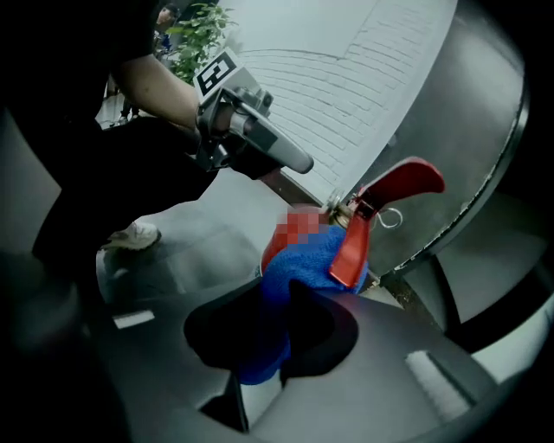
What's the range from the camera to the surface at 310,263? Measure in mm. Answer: 81 mm
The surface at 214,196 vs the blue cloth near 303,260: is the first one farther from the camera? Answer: yes
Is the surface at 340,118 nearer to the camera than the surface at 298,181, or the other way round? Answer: the surface at 340,118
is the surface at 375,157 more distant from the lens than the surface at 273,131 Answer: yes
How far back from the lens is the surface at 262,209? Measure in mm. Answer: 782 mm
